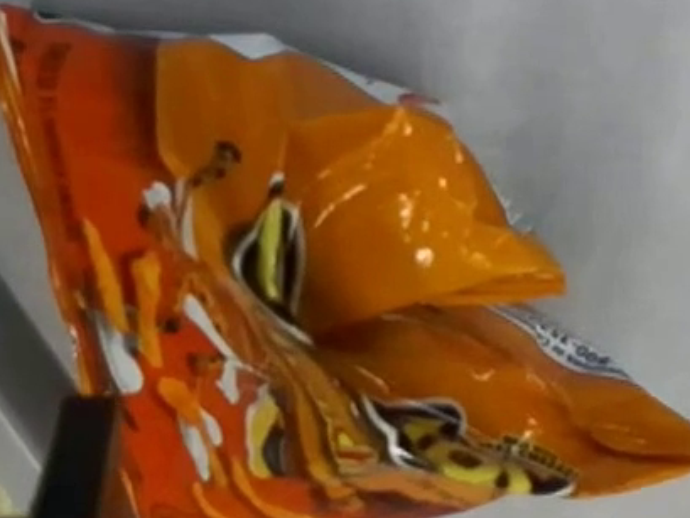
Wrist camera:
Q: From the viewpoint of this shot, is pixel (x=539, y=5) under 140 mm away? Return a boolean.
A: false
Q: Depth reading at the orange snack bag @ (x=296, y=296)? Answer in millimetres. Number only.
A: 196
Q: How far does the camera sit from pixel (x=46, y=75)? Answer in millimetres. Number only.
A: 210
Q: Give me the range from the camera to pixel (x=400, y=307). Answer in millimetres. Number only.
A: 200
